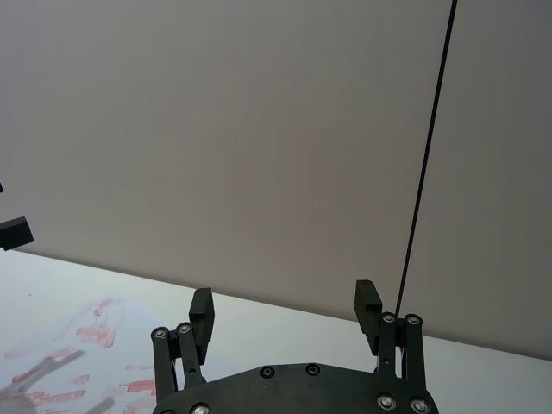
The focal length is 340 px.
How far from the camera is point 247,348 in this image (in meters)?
0.401

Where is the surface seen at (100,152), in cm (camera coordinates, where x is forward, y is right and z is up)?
(49.8, -25.7, 8.1)

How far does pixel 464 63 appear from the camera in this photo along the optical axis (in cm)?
29.1

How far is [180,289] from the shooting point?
0.489 metres

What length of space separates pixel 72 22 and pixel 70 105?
110 millimetres

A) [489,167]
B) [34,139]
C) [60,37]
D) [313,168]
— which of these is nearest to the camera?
[489,167]

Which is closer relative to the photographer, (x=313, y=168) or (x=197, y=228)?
(x=313, y=168)

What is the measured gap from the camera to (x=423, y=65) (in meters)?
0.303

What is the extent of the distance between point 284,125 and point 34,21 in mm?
358

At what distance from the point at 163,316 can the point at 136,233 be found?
0.521 feet

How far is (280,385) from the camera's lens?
0.327ft

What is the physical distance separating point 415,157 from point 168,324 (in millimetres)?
349

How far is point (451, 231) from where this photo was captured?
353 millimetres

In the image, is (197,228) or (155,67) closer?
(155,67)

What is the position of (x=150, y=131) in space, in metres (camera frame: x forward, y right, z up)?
(0.452, -0.166, 0.101)

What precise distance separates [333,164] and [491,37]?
0.175m

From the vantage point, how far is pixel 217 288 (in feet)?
1.711

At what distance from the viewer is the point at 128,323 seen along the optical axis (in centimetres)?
42.5

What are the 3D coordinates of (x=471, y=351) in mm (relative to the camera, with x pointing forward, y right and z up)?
(387, 226, -166)

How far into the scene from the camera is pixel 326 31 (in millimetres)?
322

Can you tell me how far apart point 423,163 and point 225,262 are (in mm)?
297

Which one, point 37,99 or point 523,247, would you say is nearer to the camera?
point 523,247

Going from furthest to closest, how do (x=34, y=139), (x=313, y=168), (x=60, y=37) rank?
(x=34, y=139), (x=60, y=37), (x=313, y=168)
